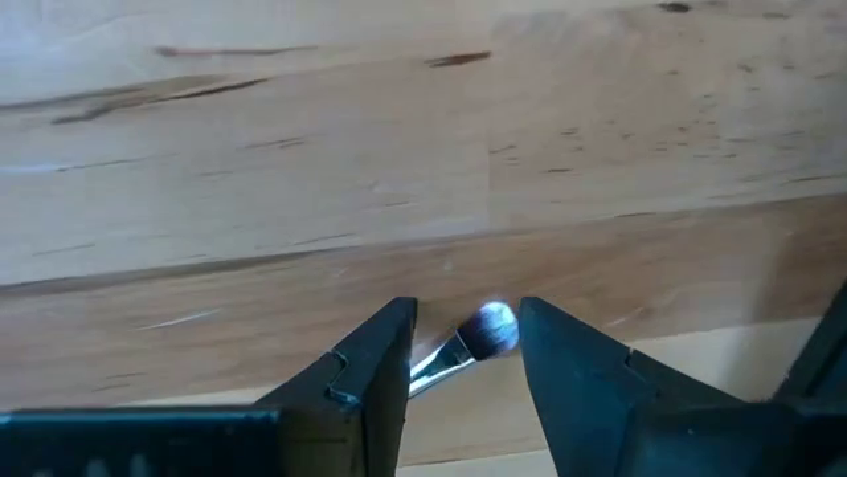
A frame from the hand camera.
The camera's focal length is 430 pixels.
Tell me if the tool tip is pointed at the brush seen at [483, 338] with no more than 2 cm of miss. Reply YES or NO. YES.
